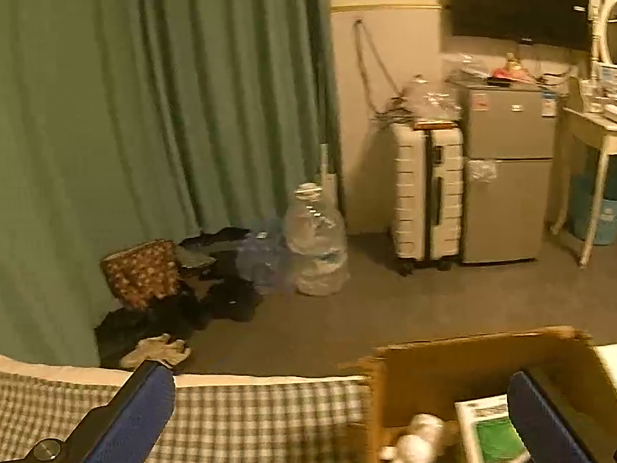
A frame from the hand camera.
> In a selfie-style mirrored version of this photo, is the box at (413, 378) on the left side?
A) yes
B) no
A
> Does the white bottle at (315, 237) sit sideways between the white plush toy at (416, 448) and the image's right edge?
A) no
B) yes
A
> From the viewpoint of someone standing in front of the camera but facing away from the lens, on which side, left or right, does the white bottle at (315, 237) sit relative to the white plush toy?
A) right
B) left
B
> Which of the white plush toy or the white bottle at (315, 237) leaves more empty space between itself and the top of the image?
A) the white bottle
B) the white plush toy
B
